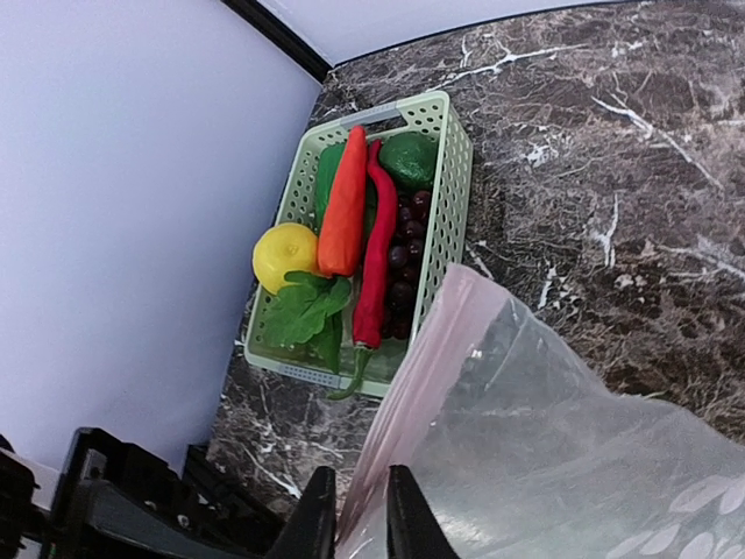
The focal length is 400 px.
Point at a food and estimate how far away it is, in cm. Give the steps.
Pixel: (346, 216)
Endpoints: (328, 198), (365, 204)
Apparent span = sqrt((365 - 328)**2 + (204 - 198)**2) = 37 px
True span ~ 3.7 cm
Distance from the camera = focal length * true span / apparent span = 400 * 3.7 / 37 = 40.0 cm
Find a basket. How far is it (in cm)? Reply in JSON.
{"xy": [456, 175], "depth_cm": 37.7}
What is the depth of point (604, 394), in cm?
27.0
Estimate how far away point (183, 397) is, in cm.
55.7
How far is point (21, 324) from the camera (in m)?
0.372
